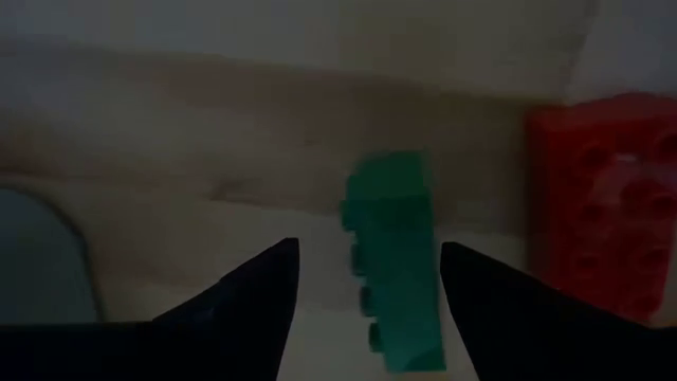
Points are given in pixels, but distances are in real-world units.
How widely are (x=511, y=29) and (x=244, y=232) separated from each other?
0.361ft

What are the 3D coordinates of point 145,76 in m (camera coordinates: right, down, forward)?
(-0.064, -0.037, 0.111)

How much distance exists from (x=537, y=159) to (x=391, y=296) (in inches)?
2.28

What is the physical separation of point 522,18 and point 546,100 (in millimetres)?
24

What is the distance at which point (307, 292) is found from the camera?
142mm

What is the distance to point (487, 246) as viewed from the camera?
0.12 metres

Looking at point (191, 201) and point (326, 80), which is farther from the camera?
point (191, 201)

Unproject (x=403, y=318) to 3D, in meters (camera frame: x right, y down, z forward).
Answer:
(0.019, 0.039, 0.105)

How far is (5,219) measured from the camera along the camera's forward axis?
0.402ft

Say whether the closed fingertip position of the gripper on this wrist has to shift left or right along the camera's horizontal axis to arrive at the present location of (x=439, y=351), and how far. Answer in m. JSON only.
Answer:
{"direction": "right", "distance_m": 0.021}

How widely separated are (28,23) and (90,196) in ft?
0.20

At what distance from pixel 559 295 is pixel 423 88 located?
0.06m

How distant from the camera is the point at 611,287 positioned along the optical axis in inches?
3.87

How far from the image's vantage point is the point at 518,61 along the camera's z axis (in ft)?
0.31

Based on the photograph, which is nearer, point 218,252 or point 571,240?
point 571,240

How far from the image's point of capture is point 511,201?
0.11 m

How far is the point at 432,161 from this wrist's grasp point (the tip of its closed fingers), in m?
0.03

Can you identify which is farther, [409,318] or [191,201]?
[191,201]

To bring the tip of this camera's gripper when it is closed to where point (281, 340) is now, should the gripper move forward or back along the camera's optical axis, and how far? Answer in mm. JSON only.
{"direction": "back", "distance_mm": 22}

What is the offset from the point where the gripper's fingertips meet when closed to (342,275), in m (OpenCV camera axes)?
(-0.010, 0.014, 0.026)

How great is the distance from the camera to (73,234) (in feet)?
0.46

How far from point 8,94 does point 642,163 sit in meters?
0.20

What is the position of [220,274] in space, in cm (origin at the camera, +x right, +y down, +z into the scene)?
(-5.1, 3.5, 14.4)

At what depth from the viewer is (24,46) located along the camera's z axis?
112 mm

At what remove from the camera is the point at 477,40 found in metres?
0.10
